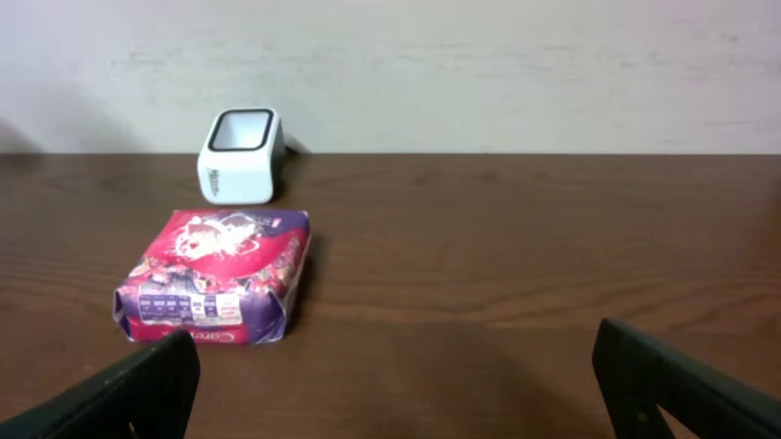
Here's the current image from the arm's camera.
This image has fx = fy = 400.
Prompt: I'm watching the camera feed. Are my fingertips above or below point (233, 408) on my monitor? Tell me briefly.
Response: In the frame, the fingertips are above point (233, 408).

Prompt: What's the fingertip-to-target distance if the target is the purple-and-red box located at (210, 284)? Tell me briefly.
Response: approx 22.5 centimeters

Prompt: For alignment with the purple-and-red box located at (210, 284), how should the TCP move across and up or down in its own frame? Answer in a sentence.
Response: It's 12.7 centimeters left and 8.9 centimeters down in the gripper's frame.

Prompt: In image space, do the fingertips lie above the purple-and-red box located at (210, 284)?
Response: No.

